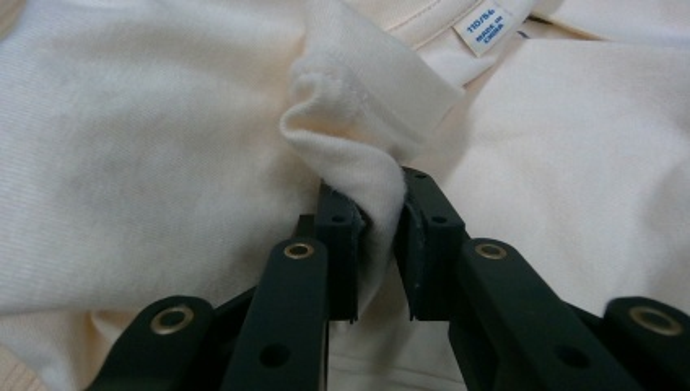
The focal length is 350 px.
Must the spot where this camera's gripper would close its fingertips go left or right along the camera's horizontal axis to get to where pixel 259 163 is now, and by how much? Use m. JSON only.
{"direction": "left", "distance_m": 0.034}

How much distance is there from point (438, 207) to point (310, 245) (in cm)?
3.1

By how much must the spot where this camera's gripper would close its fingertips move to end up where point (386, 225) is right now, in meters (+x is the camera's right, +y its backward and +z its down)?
(0.001, 0.026, 0.000)

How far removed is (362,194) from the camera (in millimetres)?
88

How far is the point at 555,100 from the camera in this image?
0.108m

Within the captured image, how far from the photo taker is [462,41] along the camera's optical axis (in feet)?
0.378

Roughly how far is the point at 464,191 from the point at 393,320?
0.041 m

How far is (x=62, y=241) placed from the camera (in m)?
0.083

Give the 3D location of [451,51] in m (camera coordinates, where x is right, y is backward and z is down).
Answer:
(0.035, -0.115, -0.047)

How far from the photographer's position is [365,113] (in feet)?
0.321

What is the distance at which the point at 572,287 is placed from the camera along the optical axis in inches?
3.49

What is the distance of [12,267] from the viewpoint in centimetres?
8.0

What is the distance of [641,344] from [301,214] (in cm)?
7.6

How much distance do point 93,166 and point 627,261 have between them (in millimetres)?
135

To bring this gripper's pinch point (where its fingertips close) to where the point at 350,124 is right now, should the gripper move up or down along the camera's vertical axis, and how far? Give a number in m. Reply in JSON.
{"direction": "up", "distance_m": 0.027}

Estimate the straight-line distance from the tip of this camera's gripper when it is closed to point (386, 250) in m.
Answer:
0.025

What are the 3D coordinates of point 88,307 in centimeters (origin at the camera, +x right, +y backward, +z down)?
(-6.1, -8.4, 2.7)

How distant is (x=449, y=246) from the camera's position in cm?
7.5

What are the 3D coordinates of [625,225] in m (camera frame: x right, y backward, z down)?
(0.072, -0.090, 0.008)

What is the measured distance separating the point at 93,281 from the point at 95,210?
17 millimetres

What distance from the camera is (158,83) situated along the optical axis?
9.5 centimetres

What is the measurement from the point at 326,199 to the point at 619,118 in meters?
0.089

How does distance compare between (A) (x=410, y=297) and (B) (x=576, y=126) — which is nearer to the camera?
(A) (x=410, y=297)
